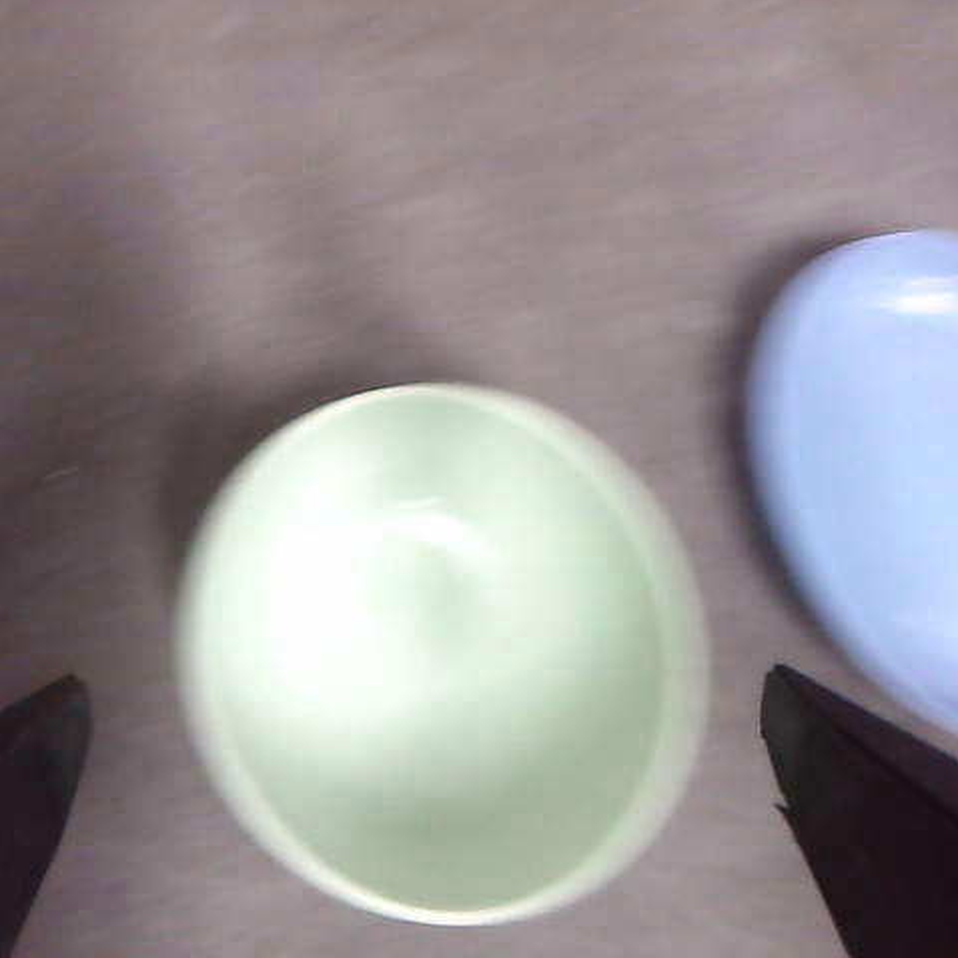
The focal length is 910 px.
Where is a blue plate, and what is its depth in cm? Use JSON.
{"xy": [902, 385], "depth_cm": 36.9}
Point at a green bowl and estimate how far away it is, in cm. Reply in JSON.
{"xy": [443, 672], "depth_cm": 28.4}
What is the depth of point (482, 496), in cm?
28.3
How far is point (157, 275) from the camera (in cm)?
29.7
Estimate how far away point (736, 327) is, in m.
0.362
